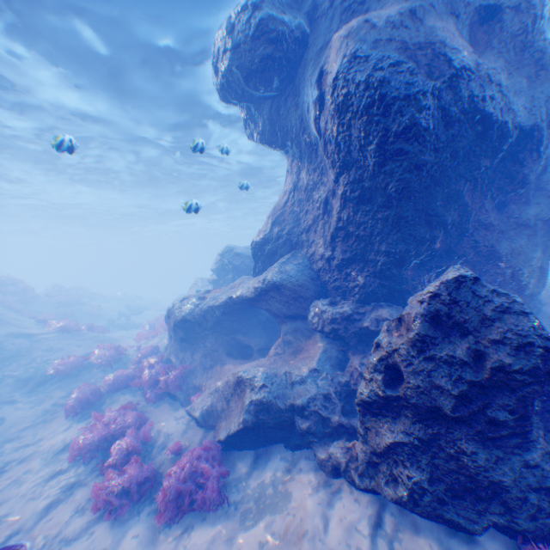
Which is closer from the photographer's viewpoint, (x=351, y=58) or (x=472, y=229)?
(x=351, y=58)

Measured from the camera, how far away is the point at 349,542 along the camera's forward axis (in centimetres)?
425

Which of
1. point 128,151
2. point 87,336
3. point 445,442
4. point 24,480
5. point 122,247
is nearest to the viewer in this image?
point 445,442

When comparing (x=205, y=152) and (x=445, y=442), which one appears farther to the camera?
(x=205, y=152)

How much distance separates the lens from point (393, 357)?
445 centimetres

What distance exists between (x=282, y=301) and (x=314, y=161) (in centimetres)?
437

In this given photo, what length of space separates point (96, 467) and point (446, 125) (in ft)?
37.7

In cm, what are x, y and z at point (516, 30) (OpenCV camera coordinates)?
(501, -506, 569)

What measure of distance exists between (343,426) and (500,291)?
158 inches

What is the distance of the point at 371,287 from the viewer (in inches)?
283

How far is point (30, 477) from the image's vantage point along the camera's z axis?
7.46 meters

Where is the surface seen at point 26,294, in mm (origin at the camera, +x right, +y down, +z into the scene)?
(-20497, 1593, 22656)

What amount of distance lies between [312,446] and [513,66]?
9.22m

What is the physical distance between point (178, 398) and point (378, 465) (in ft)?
23.8

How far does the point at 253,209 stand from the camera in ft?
128

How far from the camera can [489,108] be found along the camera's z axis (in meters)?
5.27

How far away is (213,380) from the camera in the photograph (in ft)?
31.1

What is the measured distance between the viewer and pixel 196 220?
45.3 metres

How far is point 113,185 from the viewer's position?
26.7 m

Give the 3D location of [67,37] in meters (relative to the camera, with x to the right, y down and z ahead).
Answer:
(-7.78, -8.90, 10.30)

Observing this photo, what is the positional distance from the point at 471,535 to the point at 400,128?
6.55 m

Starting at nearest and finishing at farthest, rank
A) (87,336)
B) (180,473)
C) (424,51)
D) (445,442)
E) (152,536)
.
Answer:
(445,442) < (424,51) < (152,536) < (180,473) < (87,336)

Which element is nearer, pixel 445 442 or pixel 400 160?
pixel 445 442
